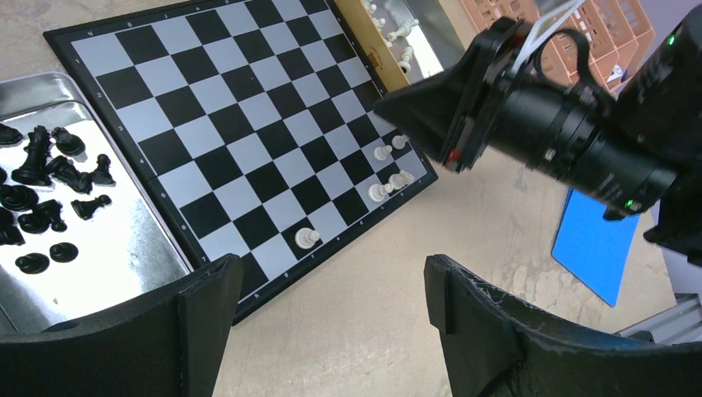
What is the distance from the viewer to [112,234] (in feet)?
0.94

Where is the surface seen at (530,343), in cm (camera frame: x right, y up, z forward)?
(3.3, -2.7, 6.7)

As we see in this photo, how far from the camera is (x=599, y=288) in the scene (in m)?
0.55

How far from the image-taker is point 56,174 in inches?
10.64

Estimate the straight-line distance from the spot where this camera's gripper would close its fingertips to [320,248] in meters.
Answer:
0.20

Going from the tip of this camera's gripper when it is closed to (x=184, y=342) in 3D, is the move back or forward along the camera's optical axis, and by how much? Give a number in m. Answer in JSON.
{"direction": "back", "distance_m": 0.053}

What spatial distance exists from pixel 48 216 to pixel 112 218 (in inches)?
1.57

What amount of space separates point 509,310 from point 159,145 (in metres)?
0.31

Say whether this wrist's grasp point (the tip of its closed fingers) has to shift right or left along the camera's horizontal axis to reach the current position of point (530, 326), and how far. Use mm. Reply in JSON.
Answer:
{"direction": "right", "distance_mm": 45}

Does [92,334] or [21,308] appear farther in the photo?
[21,308]

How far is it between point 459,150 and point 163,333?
8.92 inches

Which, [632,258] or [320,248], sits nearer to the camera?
[320,248]

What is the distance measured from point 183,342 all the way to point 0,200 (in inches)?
10.38

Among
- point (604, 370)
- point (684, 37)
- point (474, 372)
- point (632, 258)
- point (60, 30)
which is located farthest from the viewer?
point (632, 258)

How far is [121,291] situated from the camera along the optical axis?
0.921 feet

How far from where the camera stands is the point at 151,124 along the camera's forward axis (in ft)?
0.99

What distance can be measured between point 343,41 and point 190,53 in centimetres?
16.9

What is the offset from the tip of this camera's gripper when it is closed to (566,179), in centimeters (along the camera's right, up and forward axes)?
(14.8, 4.0, 8.7)

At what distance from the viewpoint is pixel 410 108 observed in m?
0.28

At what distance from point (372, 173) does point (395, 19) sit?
0.23m

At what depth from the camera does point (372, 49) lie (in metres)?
0.41

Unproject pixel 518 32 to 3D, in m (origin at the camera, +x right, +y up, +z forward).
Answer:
(0.101, 0.105, 0.219)

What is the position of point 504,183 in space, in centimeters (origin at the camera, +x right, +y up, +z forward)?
(21.2, 2.7, 50.7)

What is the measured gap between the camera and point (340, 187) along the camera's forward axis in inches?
14.58

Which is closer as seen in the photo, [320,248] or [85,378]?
[85,378]

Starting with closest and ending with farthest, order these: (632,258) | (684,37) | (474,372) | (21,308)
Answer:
(474,372), (684,37), (21,308), (632,258)

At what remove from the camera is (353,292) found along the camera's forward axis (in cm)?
37.1
